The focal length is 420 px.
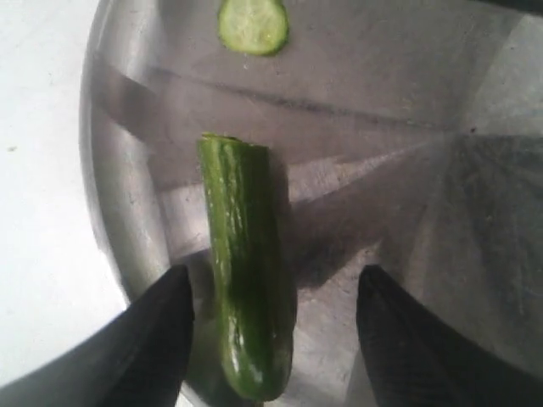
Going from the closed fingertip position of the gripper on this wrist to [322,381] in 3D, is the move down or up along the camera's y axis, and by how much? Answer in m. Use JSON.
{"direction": "down", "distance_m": 0.038}

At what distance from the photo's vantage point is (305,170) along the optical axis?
5.94 inches

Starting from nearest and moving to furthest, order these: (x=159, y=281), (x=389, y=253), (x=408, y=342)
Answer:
1. (x=408, y=342)
2. (x=159, y=281)
3. (x=389, y=253)

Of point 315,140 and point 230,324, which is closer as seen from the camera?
point 230,324

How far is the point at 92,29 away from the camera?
160 millimetres

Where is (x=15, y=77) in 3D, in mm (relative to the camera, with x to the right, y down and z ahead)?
(-100, -42, 166)

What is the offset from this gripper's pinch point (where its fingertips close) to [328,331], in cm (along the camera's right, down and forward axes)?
(1.9, 2.0, 3.0)

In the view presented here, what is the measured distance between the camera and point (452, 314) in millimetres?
149

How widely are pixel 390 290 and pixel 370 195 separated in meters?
0.056

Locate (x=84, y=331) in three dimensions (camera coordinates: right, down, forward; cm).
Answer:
(-7.0, 5.6, 16.0)

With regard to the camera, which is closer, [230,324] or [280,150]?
[230,324]

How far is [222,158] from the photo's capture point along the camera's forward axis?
11.9 centimetres

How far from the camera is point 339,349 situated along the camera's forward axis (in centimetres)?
15.0

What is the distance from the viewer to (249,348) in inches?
4.47

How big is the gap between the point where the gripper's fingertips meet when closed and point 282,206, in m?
0.038

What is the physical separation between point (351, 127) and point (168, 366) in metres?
0.099

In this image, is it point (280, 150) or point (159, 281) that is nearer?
point (159, 281)

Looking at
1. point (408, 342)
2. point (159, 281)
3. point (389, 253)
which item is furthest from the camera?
point (389, 253)

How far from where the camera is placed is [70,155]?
16.3cm

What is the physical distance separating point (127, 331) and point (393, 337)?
0.055 meters

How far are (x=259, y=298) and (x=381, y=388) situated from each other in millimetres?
38

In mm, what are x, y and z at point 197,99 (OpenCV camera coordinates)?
(-27, -31, 152)

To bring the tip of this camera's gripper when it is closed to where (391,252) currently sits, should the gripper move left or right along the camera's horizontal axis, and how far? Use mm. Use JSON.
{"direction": "right", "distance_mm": 42}

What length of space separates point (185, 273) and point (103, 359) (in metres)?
0.040

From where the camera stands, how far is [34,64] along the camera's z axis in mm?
166

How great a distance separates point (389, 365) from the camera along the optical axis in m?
0.093

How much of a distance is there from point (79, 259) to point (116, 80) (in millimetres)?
69
